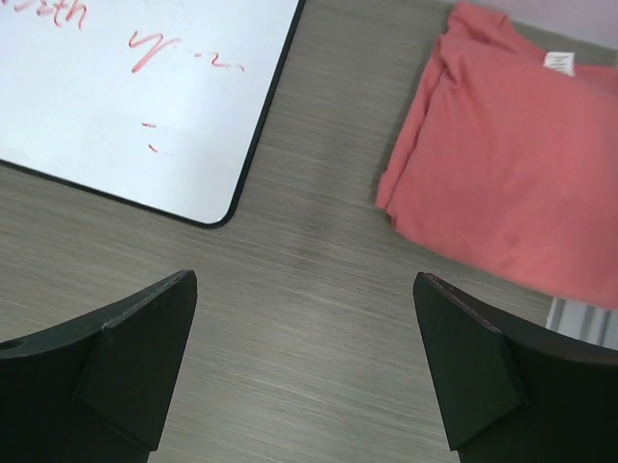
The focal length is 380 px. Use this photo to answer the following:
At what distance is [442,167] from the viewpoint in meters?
0.328

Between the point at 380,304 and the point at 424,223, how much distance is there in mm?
87

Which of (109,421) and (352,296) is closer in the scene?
(109,421)

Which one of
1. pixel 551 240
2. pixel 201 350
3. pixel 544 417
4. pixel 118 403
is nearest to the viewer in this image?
pixel 544 417

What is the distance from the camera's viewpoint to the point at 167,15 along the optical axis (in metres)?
0.377

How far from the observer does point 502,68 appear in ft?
1.081

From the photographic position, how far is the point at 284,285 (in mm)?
358

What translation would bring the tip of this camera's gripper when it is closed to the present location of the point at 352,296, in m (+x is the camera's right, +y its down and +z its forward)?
(0.043, 0.044, 0.207)

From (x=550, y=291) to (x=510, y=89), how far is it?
7.19 inches

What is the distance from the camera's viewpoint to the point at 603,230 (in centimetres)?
32.6

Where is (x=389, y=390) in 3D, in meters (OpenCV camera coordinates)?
(0.074, 0.148, 0.350)

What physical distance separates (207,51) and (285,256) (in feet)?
0.713

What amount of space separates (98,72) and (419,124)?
0.318m

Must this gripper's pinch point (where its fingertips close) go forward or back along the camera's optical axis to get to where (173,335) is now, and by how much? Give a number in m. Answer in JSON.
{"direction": "back", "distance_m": 0.026}

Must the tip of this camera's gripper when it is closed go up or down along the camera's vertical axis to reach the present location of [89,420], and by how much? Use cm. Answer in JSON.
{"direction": "down", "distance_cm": 2.1}

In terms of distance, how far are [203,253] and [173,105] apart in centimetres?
14.8

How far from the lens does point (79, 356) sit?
0.243 ft

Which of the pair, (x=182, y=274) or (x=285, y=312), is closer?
(x=182, y=274)

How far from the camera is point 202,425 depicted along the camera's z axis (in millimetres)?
349

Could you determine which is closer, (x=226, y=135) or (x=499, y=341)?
(x=499, y=341)

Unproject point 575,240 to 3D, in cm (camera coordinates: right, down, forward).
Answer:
(23.0, 0.8, 32.4)

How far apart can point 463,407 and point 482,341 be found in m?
0.024

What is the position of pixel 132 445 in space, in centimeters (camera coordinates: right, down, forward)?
(-4.6, 5.6, 9.7)

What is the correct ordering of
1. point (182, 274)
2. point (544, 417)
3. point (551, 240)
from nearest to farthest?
point (544, 417), point (182, 274), point (551, 240)

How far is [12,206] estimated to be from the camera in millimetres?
366

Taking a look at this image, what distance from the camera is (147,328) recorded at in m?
0.104

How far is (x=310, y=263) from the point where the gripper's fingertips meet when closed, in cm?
21.0
